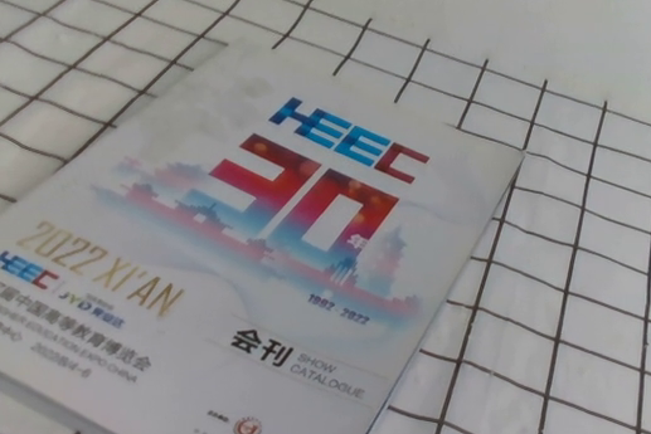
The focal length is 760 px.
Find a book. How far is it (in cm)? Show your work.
Location: (241, 263)
Edge pixels: (62, 169), (414, 351)
Apparent size = sqrt((414 - 62)**2 + (351 - 169)**2) = 396 px
True size ~ 21.4 cm
Depth = focal length * true size / apparent size = 760 * 21.4 / 396 = 41.1 cm
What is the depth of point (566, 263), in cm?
46.1
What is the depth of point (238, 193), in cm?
43.2
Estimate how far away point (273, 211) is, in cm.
42.8
